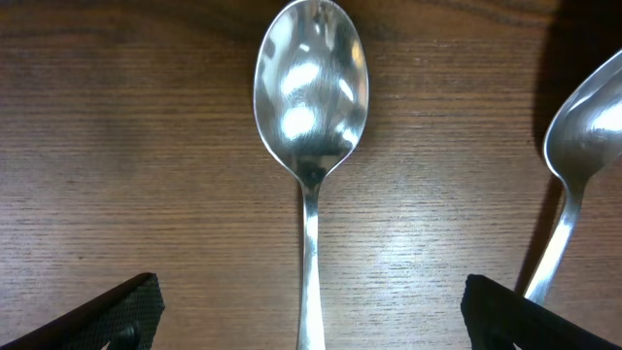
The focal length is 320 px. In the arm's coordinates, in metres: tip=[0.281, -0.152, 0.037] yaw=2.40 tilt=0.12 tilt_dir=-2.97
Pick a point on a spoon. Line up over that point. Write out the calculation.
Spoon: pixel (584, 134)
Going straight down, the gripper lands at: (300, 218)
Offset right in the picture: about 0.108 m
Offset up in the picture: about 0.039 m
Picture right, in the arm's axes = (cos(yaw), sin(yaw)) = (cos(2.40), sin(2.40)) = (-0.737, 0.675)
Picture up, in the arm's axes = (-sin(yaw), cos(yaw)) = (-0.675, -0.737)
Move = offset right * picture right + offset up * picture up = 0.108 * (-0.737, 0.675) + 0.039 * (-0.675, -0.737) = (-0.106, 0.044) m
Target = tip + move = (0.281, -0.152) + (-0.106, 0.044) = (0.175, -0.108) m
Length of the move = sqrt((-0.106)^2 + 0.044^2) = 0.115 m
Lined up before the move (within 0.02 m)? 0.115 >= 0.02, so no
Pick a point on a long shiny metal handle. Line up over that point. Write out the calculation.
Long shiny metal handle: pixel (312, 326)
Going straight down, the gripper lands at: (300, 218)
Offset right in the picture: about 0.006 m
Offset up in the picture: about -0.063 m
Picture right, in the arm's axes = (cos(yaw), sin(yaw)) = (cos(2.40), sin(2.40)) = (-0.737, 0.675)
Picture up, in the arm's axes = (-sin(yaw), cos(yaw)) = (-0.675, -0.737)
Move = offset right * picture right + offset up * picture up = 0.006 * (-0.737, 0.675) + (-0.063) * (-0.675, -0.737) = (0.038, 0.050) m
Target = tip + move = (0.281, -0.152) + (0.038, 0.050) = (0.319, -0.102) m
Length of the move = sqrt(0.038^2 + 0.050^2) = 0.063 m
Lined up before the move (within 0.02 m)? 0.063 >= 0.02, so no
